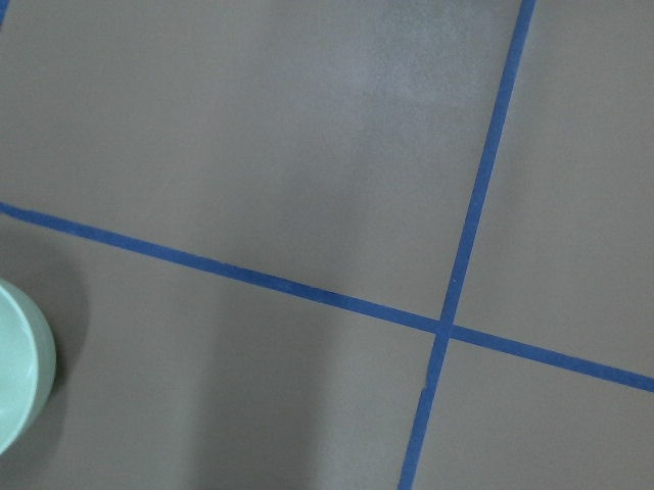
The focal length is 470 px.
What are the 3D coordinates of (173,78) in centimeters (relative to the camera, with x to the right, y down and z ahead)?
(-12.1, -12.9, 36.8)

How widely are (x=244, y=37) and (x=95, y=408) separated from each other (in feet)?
1.002

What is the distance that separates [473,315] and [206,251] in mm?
204

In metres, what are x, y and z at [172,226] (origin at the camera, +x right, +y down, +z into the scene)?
(-0.119, -0.013, 0.360)

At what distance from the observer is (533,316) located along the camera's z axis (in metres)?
0.344

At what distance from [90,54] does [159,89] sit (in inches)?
2.51

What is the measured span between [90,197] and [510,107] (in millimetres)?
327

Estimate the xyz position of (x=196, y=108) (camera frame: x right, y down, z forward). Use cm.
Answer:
(-10.2, -10.4, 36.6)

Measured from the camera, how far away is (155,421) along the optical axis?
1.149 ft

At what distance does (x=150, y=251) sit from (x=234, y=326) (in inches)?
3.38

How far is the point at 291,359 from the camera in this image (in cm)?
34.9

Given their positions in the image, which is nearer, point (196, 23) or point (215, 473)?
point (215, 473)

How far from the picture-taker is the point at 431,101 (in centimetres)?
35.9

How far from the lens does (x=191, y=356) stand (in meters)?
0.352

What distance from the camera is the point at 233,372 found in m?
0.350

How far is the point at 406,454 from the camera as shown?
34.2cm

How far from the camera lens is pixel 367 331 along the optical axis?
34.9 centimetres

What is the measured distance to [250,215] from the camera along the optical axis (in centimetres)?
35.8

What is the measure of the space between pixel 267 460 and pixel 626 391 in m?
0.265

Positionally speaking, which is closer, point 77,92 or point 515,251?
point 515,251
